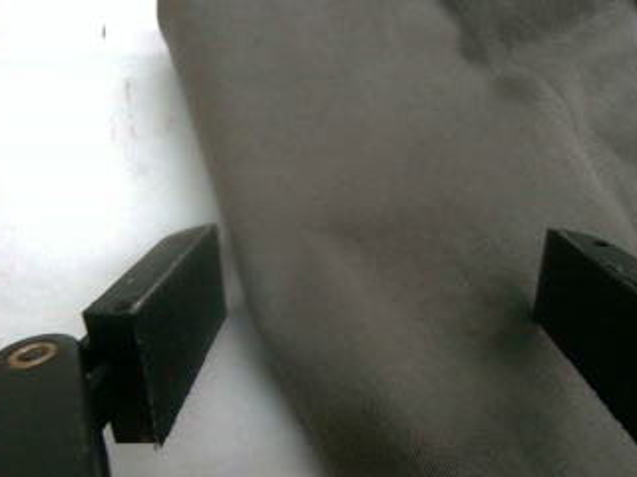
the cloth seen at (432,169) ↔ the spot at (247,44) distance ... 0.061 m
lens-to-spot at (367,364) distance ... 0.085 m
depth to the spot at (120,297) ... 0.065 m
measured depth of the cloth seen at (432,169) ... 0.115 m
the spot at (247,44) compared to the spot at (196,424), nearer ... the spot at (196,424)
